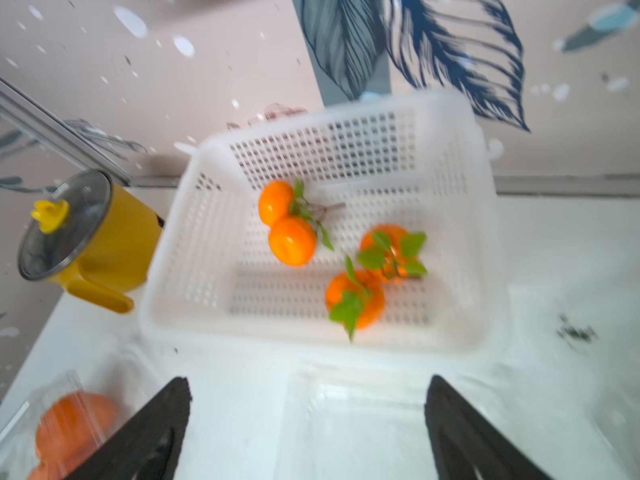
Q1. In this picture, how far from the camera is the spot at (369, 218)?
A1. About 366 mm from the camera.

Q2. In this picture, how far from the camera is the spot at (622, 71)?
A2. About 248 mm from the camera.

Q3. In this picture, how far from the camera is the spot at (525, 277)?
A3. About 292 mm from the camera.

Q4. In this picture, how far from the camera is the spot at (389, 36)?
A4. About 263 mm from the camera.

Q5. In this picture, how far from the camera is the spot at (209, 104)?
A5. About 384 mm from the camera.

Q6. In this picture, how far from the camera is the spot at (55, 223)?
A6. About 357 mm from the camera.

